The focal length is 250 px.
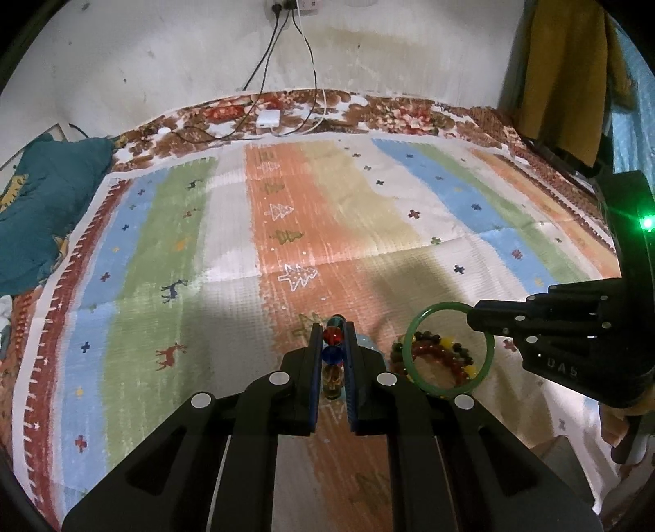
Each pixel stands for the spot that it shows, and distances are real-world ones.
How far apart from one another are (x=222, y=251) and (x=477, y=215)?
1.322 feet

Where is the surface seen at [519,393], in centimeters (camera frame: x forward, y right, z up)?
(17.3, 18.2, -12.0)

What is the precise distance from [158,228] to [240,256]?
167 millimetres

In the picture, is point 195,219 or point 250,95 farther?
point 250,95

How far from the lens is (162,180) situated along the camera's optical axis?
0.418 m

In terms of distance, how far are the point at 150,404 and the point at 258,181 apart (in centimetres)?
37.4

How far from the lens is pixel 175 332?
0.206m

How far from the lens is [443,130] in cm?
74.2

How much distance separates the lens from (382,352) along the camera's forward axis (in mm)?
212

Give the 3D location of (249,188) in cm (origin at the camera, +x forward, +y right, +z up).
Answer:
(39.0, -13.7, 13.8)

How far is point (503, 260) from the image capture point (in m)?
0.305

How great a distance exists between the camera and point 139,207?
1.159ft

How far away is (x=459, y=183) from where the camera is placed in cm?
46.1

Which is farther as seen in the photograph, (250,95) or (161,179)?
(250,95)

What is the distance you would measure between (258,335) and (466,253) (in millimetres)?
277

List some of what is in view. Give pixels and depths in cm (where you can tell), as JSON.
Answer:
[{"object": "striped blanket", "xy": [368, 213], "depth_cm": 35.8}, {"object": "stained white wall", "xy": [163, 53]}, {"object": "dark red bracelet", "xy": [438, 354]}]

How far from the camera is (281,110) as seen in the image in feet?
2.283

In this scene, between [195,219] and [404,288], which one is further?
[195,219]
